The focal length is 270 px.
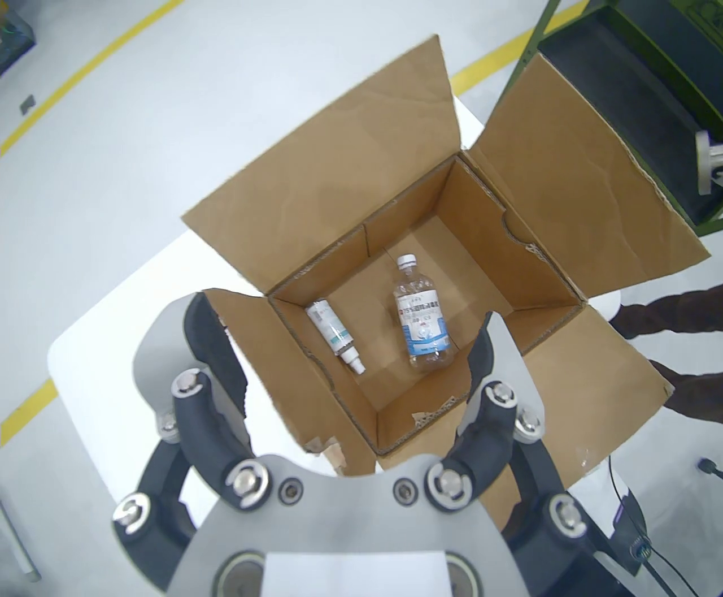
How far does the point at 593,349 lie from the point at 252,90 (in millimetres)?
1599

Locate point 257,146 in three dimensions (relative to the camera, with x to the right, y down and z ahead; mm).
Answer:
(-427, -704, 1200)

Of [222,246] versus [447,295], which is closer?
[222,246]

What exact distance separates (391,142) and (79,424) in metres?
0.739

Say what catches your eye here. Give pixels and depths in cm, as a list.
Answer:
- small spray bottle (332, 334): 43.4 cm

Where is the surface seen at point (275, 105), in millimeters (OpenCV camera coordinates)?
(-353, -908, 1216)

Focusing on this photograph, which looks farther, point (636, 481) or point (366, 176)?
point (636, 481)

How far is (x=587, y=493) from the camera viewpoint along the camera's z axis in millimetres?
641

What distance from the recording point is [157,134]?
1245 mm

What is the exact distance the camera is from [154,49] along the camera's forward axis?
1.306 metres

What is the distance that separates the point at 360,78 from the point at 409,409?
1.441 m

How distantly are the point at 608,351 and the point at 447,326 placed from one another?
217 mm

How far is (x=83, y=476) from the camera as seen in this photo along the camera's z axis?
1.112 m

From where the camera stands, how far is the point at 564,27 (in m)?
0.657

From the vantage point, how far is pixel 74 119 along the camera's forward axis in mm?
1295

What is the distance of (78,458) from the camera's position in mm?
1121

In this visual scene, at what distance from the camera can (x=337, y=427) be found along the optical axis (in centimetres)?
26.5

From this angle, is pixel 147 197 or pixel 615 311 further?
pixel 147 197
